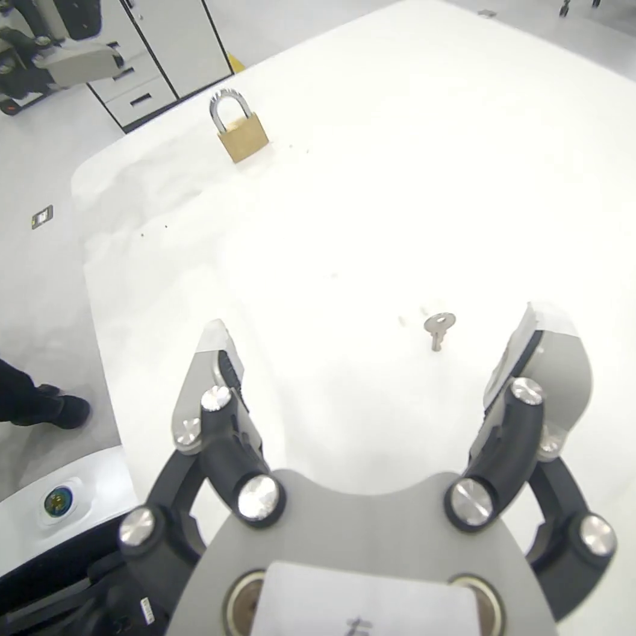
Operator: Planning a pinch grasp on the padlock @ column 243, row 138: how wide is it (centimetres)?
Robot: Approximately 4.0 centimetres
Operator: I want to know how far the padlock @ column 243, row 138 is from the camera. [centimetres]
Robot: Approximately 29.3 centimetres
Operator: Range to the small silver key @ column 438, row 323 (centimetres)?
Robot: Approximately 17.3 centimetres
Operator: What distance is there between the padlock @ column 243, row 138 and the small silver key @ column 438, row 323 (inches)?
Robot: Approximately 11.0 inches
